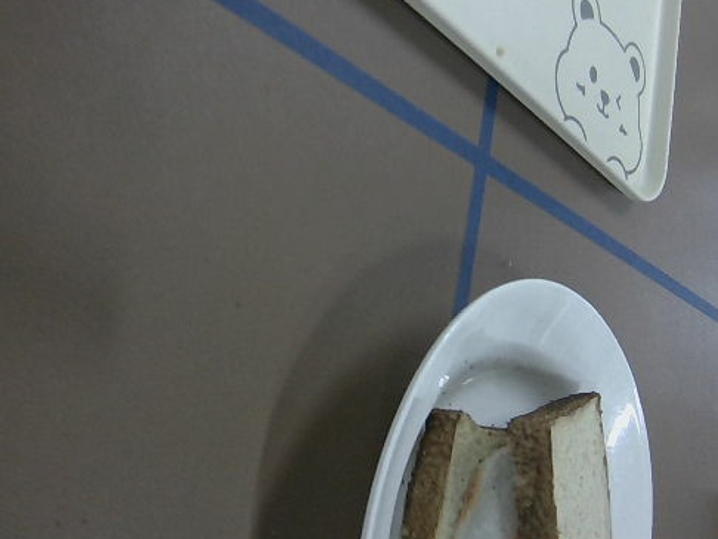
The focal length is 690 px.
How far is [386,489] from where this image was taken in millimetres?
231

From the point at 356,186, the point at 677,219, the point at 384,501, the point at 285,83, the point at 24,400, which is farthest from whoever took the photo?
the point at 677,219

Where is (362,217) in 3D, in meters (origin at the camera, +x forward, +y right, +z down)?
(0.279, 0.001, -0.021)

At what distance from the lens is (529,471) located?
259mm

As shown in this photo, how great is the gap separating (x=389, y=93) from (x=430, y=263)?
0.08m

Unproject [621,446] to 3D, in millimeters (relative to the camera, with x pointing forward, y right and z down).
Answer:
(366, 138, 93)

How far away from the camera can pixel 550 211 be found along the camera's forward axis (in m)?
0.38

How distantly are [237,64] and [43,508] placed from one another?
154 millimetres

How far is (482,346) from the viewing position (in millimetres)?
291

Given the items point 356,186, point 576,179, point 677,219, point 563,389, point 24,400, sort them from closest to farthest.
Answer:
point 24,400 → point 356,186 → point 563,389 → point 576,179 → point 677,219

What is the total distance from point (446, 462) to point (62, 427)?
0.14 meters

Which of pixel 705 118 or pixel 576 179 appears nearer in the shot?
pixel 576 179

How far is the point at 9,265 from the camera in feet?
0.61

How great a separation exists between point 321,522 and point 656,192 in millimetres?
315

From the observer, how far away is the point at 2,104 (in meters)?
0.18

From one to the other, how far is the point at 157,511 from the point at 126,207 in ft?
0.31

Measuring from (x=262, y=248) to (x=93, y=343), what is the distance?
68 millimetres

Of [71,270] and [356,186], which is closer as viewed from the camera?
[71,270]

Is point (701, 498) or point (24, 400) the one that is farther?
point (701, 498)

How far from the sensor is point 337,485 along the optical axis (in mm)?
266

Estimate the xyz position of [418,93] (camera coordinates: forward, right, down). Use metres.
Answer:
(0.306, 0.027, -0.079)

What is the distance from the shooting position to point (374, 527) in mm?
223

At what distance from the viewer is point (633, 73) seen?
0.46 metres
